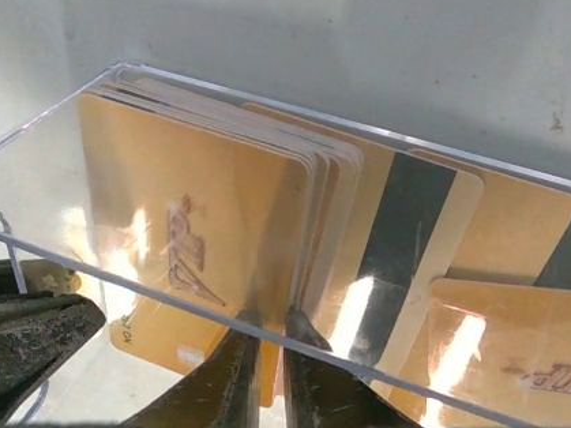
Q1. What's the depth of the spot at 311,158 in this frame?
A1. 12.4 cm.

Q2. How far is the spot at 421,47 from me, looking through this camera?
A2. 11.4 cm.

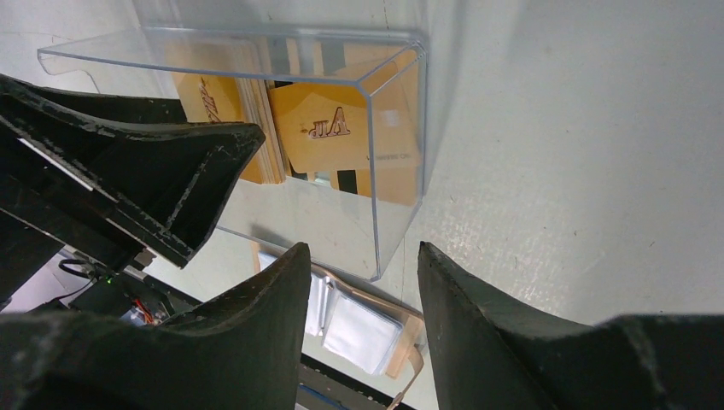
Q3. What's the depth of the spot at 61,78 in this frame?
A3. 31.3 cm.

Q4. How far is the spot at 186,32 from me, looking through this camera?
A4. 21.6 cm.

